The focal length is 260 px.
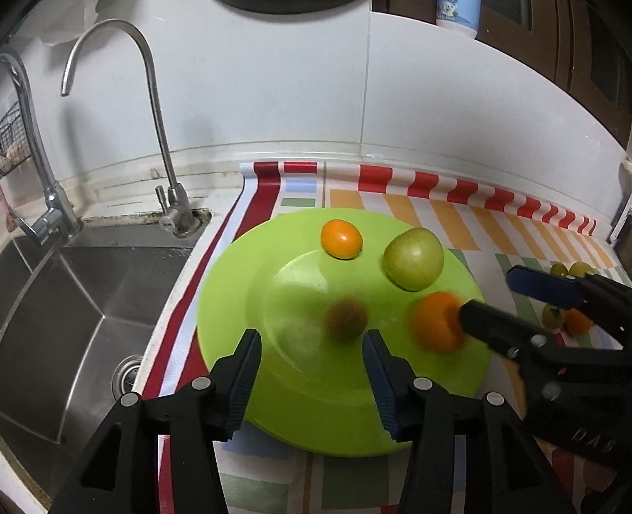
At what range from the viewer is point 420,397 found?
0.220ft

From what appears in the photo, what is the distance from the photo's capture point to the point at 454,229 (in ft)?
0.914

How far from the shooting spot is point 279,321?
0.174m

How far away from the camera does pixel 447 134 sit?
11.27 inches

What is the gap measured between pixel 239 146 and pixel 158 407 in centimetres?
32.8

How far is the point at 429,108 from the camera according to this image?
0.871 ft

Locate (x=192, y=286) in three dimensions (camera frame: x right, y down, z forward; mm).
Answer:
(-109, 25, 206)

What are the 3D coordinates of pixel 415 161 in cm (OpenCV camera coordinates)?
(13.8, -13.4, 31.8)

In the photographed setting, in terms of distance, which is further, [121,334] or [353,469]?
[121,334]

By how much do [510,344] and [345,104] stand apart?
302 mm

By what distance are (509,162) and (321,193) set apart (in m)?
0.305

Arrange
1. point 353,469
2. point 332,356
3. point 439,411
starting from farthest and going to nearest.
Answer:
point 332,356, point 353,469, point 439,411

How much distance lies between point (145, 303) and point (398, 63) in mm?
499

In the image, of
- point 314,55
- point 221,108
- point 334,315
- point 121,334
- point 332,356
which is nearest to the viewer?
point 332,356

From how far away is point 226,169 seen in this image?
1.060 ft

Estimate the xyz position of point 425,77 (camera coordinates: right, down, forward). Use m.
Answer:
(0.136, -0.225, 0.237)

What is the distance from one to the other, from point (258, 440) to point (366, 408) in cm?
6.5

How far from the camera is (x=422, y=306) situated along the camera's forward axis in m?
0.157

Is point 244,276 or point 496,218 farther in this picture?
point 496,218

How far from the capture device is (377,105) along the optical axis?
0.273m

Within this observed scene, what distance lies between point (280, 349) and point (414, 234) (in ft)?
0.413

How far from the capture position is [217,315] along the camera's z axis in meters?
0.161

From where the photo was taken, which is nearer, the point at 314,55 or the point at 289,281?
the point at 289,281
